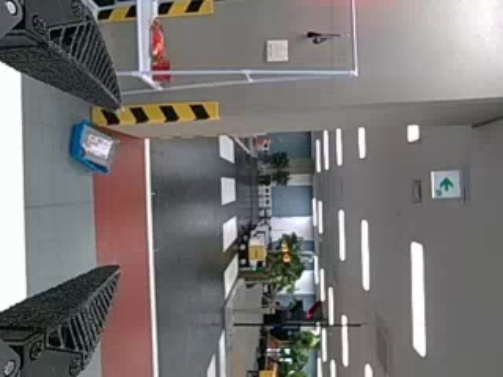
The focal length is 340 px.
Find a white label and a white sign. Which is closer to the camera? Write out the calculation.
White label: at (277, 46), depth ≈ 198.3 cm
White sign: at (447, 178), depth ≈ 280.1 cm
Comparison: 198.3 < 280.1
Answer: white label
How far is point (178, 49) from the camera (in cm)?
205.1
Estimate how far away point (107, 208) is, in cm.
227.9
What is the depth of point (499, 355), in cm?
243.9
